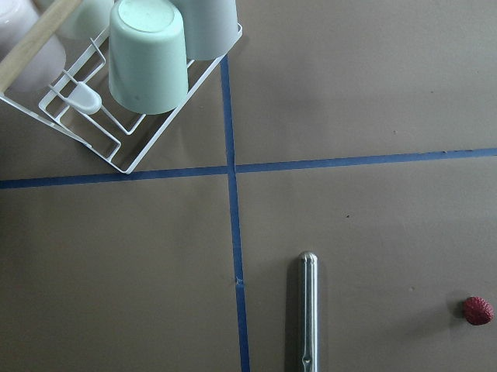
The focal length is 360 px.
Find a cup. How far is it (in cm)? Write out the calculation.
Position in the image: (147, 53)
Edges: (109, 56), (185, 56)
Apparent size = 185 − 109 = 76 px
Actual size ≈ 6.3 cm
Distance from the camera = focal length × actual size ÷ apparent size = 360 × 6.3 ÷ 76 = 29.8 cm
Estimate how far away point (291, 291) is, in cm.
42.2
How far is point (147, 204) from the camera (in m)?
0.42
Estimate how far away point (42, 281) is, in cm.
41.0
